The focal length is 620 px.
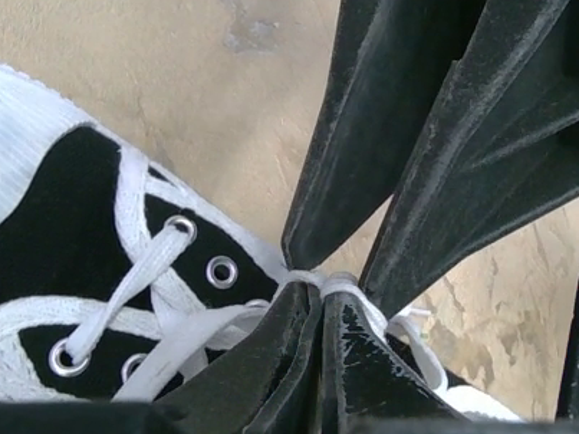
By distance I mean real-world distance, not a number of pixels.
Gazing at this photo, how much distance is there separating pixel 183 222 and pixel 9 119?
0.156 feet

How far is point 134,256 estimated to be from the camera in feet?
0.512

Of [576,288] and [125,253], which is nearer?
[125,253]

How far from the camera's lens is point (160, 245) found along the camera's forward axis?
0.511ft

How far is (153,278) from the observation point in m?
0.154

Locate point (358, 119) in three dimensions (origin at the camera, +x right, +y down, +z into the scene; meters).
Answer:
(0.016, -0.023, 0.144)

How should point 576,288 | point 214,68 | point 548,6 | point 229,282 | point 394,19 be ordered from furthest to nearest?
point 576,288, point 214,68, point 229,282, point 394,19, point 548,6

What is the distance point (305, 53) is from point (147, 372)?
18.9 centimetres

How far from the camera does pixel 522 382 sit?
308 millimetres

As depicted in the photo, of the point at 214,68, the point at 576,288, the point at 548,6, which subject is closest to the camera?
the point at 548,6

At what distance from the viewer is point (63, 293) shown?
0.489ft

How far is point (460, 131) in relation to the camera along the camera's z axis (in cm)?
12.1

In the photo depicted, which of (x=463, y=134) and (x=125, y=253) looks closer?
(x=463, y=134)

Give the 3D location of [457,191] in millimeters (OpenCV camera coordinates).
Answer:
(37, -6, 132)

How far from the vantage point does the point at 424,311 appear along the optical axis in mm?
280

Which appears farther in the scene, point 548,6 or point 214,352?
point 214,352

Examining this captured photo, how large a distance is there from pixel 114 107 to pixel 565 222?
0.300 m

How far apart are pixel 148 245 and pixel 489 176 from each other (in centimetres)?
8.3

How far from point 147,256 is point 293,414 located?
0.271ft

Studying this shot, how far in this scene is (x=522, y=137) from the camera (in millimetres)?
135

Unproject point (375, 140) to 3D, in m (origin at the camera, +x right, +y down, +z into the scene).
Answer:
(0.022, -0.019, 0.151)

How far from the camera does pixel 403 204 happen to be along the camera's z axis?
126 millimetres
